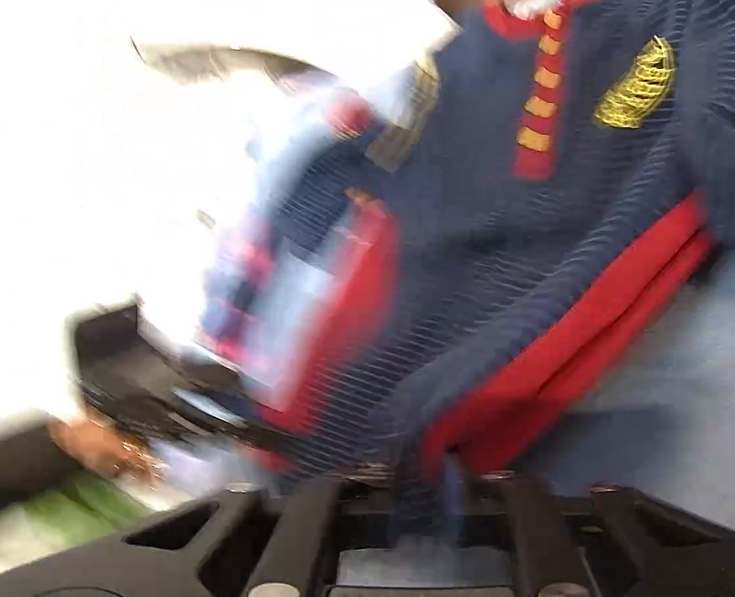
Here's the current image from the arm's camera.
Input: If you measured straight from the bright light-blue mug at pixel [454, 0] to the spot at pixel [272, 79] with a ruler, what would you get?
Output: No bright light-blue mug visible
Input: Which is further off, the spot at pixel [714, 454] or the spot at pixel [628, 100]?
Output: The spot at pixel [628, 100]
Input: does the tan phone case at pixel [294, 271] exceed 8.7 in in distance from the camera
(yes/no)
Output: Not visible
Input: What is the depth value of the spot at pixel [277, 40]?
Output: 33.8 in
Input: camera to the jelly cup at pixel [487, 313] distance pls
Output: Not visible
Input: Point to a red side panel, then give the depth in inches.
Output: [561, 338], 5.9 in
